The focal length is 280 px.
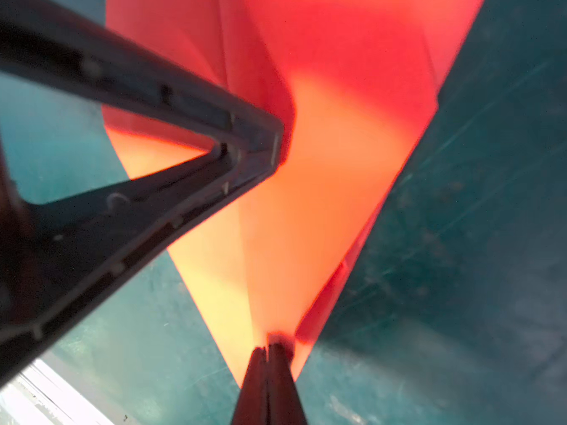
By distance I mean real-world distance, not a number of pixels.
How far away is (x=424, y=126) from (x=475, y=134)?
10mm

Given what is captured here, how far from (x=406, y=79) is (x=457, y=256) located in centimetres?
4.4

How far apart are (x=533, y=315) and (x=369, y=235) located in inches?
1.68

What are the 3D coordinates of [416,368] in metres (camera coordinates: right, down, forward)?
(0.041, 0.046, 0.095)

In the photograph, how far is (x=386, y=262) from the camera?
0.280 ft

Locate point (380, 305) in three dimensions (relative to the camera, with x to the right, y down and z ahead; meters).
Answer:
(0.029, 0.027, 0.091)

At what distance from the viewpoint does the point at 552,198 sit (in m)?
0.068

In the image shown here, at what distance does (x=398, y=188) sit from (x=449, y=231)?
0.054 ft

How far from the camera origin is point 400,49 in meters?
0.065

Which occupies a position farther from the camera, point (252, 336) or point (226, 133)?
point (252, 336)

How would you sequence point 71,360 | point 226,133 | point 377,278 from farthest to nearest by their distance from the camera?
1. point 71,360
2. point 377,278
3. point 226,133

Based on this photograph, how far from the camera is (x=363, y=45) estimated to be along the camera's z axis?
0.067 metres

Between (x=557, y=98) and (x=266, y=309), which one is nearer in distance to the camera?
(x=557, y=98)

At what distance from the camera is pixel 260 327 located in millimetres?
109

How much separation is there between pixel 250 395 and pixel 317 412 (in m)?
0.059

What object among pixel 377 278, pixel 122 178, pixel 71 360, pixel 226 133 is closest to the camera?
pixel 226 133

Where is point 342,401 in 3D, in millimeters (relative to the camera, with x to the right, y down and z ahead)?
(21, 66, 111)

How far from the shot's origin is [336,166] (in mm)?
79

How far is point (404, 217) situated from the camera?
7.9cm

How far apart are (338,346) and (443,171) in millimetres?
64

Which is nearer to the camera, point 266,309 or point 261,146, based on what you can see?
point 261,146

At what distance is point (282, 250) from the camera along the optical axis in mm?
95

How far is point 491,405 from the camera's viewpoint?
91 millimetres
